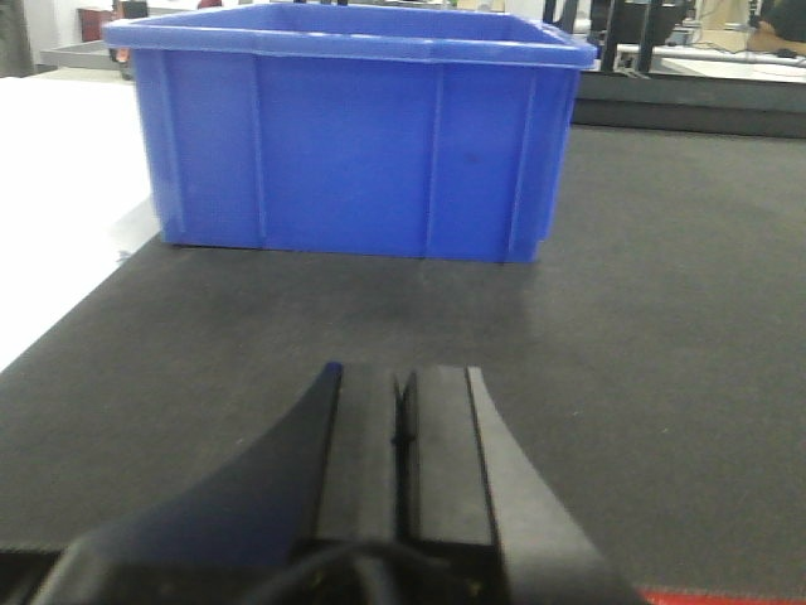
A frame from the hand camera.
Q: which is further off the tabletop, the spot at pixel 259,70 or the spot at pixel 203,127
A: The spot at pixel 259,70 is higher.
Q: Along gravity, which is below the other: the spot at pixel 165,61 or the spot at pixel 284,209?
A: It's the spot at pixel 284,209.
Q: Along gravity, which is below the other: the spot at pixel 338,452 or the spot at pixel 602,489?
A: The spot at pixel 602,489 is lower.
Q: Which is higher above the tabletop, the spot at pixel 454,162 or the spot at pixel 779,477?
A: It's the spot at pixel 454,162.
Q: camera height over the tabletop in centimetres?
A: The camera is at 21.0cm.
